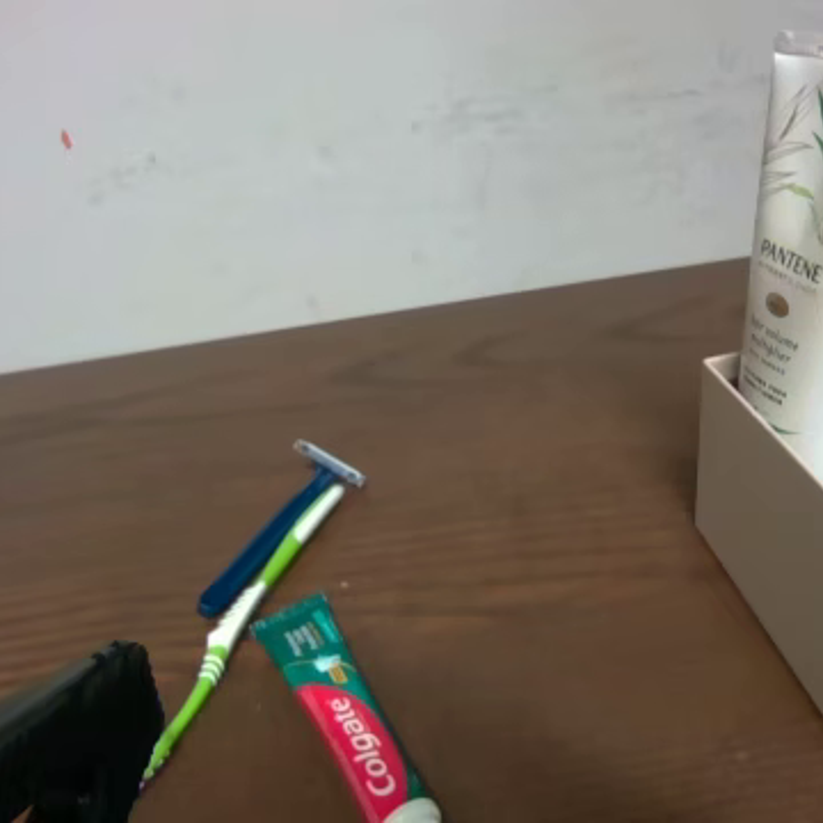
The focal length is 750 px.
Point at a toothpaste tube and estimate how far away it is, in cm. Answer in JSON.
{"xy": [298, 636], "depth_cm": 31.3}
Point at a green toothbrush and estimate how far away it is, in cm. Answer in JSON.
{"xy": [227, 629], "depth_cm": 32.2}
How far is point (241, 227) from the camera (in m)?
0.566
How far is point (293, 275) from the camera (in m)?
0.592
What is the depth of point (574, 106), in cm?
55.4
